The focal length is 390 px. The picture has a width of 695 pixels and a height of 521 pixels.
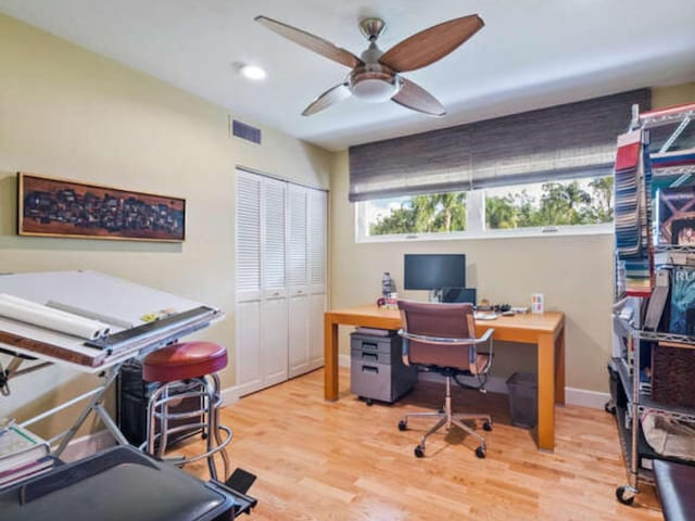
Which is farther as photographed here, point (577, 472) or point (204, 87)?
point (204, 87)

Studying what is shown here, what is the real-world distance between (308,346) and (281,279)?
816 mm

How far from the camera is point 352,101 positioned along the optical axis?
2980mm

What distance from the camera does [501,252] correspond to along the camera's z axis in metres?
3.34

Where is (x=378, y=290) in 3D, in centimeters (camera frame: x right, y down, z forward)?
(32, 31, 399)

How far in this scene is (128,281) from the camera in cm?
235

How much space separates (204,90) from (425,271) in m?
2.25

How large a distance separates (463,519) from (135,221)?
2468 mm

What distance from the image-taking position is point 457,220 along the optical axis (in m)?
3.63

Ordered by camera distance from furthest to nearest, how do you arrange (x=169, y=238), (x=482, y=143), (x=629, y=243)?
(x=482, y=143) → (x=169, y=238) → (x=629, y=243)

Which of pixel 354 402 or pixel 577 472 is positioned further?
pixel 354 402

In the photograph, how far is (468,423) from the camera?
2.77 m

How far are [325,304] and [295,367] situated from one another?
76 cm

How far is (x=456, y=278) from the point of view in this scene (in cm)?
329

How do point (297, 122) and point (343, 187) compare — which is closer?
point (297, 122)

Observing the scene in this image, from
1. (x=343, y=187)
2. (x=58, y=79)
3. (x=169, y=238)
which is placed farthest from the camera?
(x=343, y=187)

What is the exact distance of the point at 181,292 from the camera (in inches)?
110

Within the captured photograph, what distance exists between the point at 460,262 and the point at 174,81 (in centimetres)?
257

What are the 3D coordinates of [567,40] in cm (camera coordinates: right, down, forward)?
(124, -124, 217)

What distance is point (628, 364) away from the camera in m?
2.26

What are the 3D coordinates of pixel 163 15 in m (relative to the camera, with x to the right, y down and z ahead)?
(-0.93, -1.24, 1.94)

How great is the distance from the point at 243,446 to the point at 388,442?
91 centimetres

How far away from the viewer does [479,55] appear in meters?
2.34
